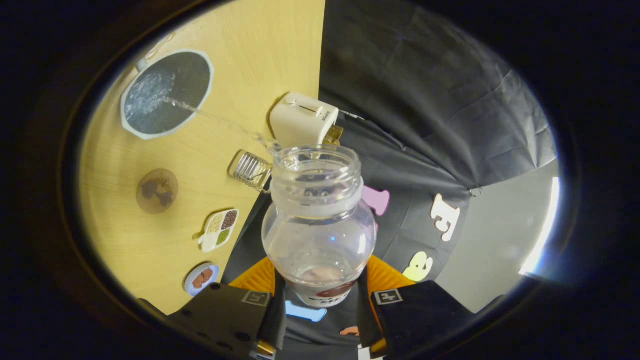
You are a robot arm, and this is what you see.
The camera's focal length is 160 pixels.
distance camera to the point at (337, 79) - 65.6 cm
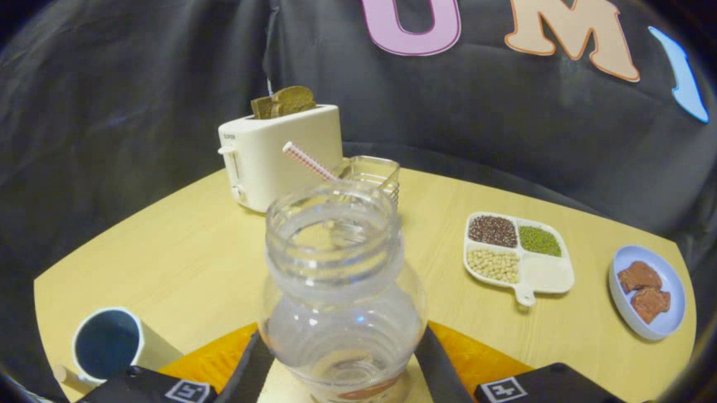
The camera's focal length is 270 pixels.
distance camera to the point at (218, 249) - 36.6 cm
